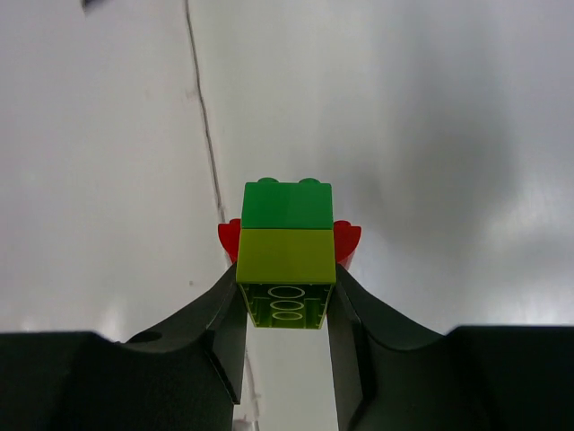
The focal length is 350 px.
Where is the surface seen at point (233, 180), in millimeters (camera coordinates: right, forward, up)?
(-49, 291, 33)

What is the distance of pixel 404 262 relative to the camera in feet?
0.76

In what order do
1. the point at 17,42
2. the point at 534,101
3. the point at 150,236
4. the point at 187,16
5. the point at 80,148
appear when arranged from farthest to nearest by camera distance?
1. the point at 17,42
2. the point at 80,148
3. the point at 150,236
4. the point at 187,16
5. the point at 534,101

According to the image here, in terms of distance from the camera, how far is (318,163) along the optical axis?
25.5 centimetres

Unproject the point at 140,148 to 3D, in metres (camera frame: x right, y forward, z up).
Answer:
(-0.145, 0.333, 0.067)

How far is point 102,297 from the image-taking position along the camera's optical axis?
0.38 metres

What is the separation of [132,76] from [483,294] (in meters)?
0.34

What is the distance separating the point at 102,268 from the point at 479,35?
0.39 metres

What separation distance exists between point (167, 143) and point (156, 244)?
9.5 centimetres

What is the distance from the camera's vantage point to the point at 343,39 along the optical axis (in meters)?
0.24

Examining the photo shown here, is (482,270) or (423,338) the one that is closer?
(423,338)

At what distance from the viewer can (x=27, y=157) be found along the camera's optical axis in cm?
42.5

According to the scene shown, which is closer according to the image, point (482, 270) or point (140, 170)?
point (482, 270)

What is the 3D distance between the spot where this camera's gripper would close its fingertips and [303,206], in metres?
0.04

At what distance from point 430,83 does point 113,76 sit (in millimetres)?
296

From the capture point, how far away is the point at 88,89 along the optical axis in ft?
1.19

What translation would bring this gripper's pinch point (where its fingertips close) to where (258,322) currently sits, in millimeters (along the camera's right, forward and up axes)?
(-12, 6, -23)

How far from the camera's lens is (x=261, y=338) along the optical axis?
290mm

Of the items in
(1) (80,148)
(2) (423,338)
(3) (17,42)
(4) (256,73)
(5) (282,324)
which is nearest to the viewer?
(2) (423,338)

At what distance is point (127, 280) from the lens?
35.4 cm

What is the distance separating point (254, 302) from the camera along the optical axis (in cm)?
13.4

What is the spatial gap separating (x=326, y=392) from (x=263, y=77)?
0.804 feet

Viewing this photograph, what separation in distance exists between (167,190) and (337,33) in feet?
0.64

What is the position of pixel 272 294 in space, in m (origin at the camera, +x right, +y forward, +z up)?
(-0.007, 0.123, -0.026)

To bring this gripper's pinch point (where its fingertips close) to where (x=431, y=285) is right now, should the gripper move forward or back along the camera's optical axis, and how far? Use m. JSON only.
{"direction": "forward", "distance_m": 0.076}

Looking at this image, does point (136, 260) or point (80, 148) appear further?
point (80, 148)

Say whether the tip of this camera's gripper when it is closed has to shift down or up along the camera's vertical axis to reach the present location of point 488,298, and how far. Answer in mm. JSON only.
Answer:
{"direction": "down", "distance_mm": 26}
